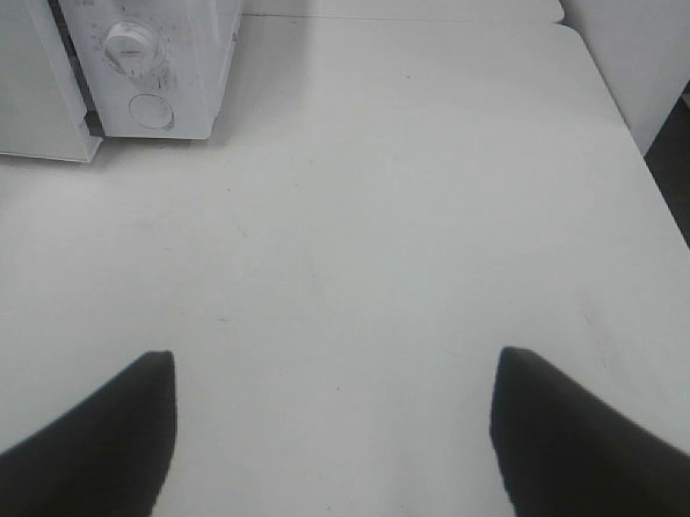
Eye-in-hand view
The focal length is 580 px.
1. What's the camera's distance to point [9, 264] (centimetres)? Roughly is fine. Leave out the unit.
44
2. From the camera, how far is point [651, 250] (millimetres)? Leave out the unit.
474
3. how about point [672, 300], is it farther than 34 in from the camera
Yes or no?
No
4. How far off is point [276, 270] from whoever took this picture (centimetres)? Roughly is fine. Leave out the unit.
44
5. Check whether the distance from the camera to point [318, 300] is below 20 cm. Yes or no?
No
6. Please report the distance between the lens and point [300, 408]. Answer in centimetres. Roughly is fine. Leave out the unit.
37
